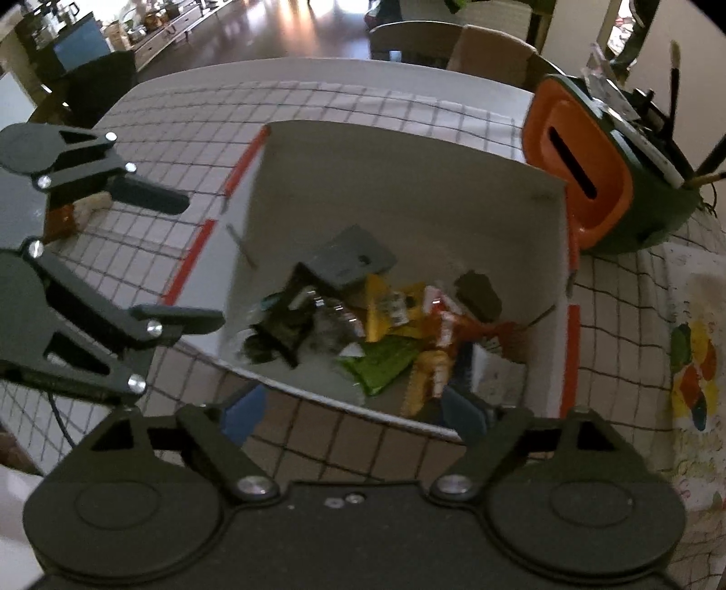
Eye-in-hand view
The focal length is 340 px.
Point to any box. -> (409, 182)
